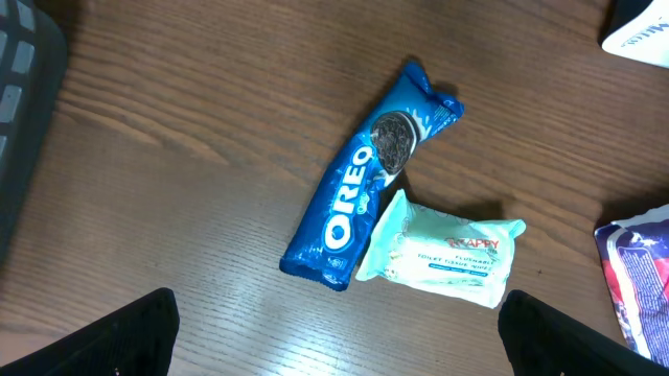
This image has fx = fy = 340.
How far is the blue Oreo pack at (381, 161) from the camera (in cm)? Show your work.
True span: about 18.7 cm
Endpoints: (304, 277), (431, 87)
Span in pixels = sqrt((431 - 304)^2 + (277 - 87)^2) = 229 px
Distance = focal length * true span / span in pixels = 340 * 18.7 / 229 = 27.8 cm
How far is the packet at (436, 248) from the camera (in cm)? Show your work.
True span: about 11.2 cm
Endpoints: (373, 233), (511, 267)
Span in pixels = sqrt((511 - 373)^2 + (267 - 233)^2) = 142 px
Distance = focal length * true span / span in pixels = 340 * 11.2 / 142 = 26.8 cm
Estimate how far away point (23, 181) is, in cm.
27.9
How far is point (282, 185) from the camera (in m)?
0.29
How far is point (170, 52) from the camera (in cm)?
28.5
